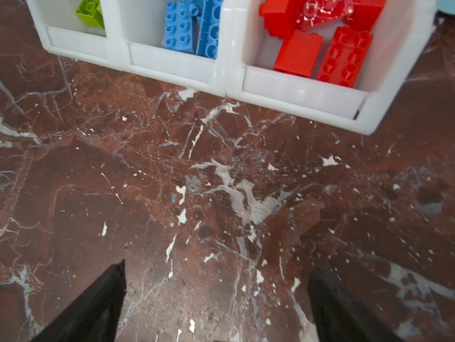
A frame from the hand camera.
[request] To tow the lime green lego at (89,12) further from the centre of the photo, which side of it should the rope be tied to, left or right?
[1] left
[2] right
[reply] 1
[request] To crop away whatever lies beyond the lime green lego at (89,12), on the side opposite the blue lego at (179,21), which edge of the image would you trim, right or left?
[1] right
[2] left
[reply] 2
